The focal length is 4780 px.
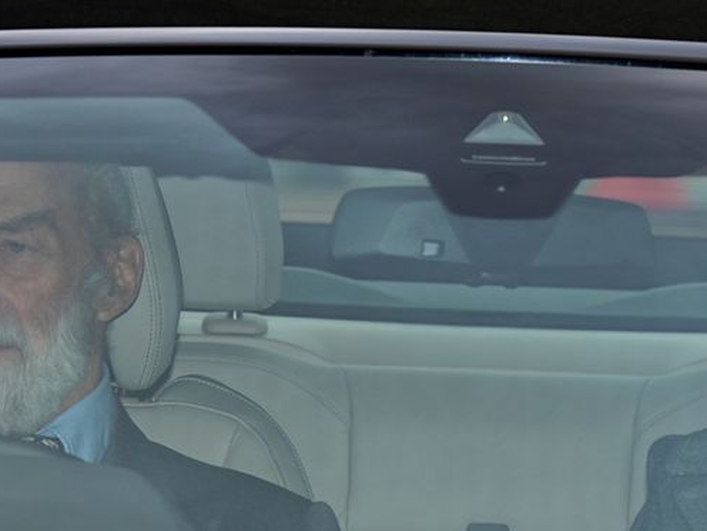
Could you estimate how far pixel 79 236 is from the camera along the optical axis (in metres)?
5.07

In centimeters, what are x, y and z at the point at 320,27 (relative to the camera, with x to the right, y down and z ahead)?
(-4, -25, 502)

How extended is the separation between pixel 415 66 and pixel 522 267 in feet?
1.60

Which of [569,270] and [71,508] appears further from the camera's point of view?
[569,270]

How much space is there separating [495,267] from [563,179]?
0.65 ft

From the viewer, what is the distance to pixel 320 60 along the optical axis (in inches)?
197

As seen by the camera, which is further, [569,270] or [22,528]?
[569,270]

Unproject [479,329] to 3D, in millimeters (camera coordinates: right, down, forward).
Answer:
(146, 73, 5522)

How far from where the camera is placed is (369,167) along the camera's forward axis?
17.6ft

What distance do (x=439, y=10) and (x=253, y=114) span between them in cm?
25

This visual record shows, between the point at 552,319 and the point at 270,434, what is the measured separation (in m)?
0.57

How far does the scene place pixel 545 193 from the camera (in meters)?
5.48

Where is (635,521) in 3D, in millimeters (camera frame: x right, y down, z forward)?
(275, 250, 4663)

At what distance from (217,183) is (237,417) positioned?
349 millimetres

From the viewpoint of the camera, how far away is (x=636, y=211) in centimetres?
580

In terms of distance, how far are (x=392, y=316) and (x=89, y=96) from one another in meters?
0.83

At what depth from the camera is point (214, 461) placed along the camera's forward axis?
489 cm

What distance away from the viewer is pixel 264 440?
5045mm

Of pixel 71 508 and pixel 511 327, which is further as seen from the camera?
pixel 511 327

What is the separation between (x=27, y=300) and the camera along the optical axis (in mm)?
5041

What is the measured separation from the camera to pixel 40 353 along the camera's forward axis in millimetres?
5005
